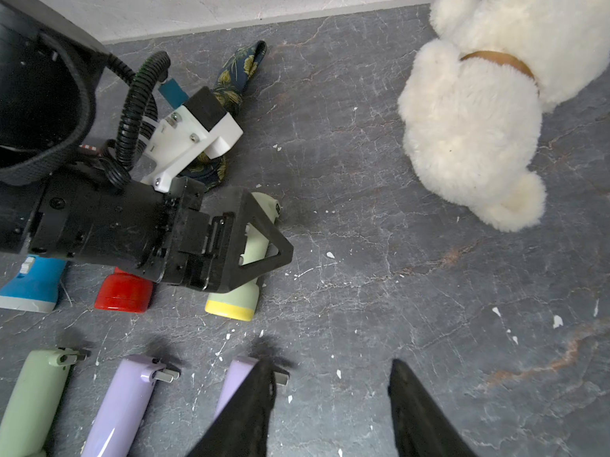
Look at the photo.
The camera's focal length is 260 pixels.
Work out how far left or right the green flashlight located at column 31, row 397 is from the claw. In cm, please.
Left 29.5 cm
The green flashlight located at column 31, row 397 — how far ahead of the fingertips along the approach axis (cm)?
9.3 cm
